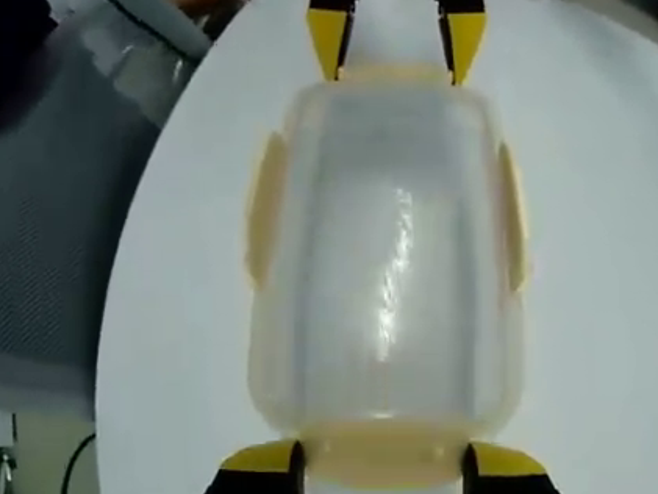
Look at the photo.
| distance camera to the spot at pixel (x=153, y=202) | 25.6 cm |
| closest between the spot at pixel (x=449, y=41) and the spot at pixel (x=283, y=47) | the spot at pixel (x=449, y=41) |
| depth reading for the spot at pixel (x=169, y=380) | 19.6 cm |
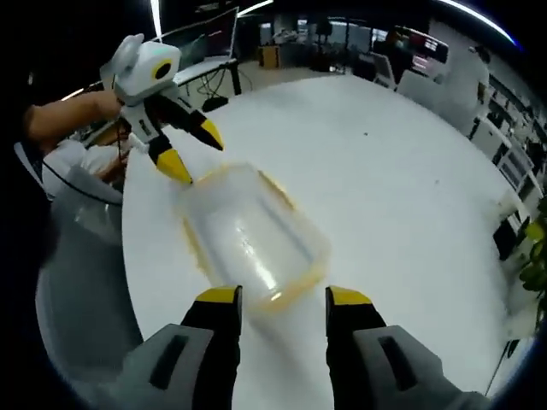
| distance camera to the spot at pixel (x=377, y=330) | 5.2 cm |
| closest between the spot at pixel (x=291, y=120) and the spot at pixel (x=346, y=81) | the spot at pixel (x=291, y=120) |
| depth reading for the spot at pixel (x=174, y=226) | 26.1 cm |
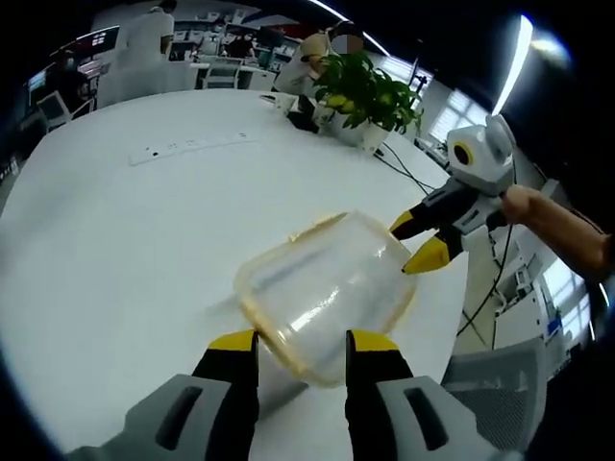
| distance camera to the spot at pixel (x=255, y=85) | 237.1 cm |
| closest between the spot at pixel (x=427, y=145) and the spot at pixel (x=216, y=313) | the spot at pixel (x=216, y=313) |
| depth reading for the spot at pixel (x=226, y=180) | 29.6 cm |
